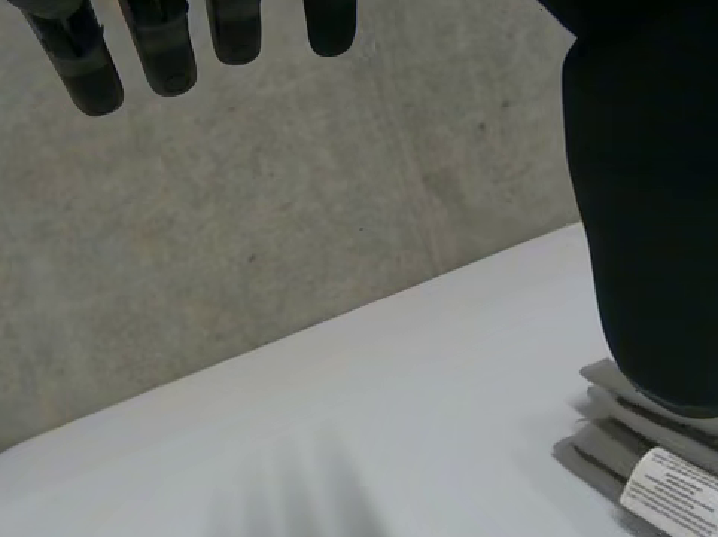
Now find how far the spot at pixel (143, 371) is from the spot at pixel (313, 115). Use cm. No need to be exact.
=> Roughly 37 cm in a straight line.
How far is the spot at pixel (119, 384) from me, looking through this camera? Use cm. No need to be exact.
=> Depth: 70 cm.
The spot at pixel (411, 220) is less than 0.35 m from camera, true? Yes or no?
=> No
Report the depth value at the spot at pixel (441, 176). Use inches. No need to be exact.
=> Roughly 30 in from the viewpoint.
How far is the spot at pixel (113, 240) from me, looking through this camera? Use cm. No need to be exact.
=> It's roughly 66 cm from the lens.
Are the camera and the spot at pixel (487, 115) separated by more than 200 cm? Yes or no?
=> No
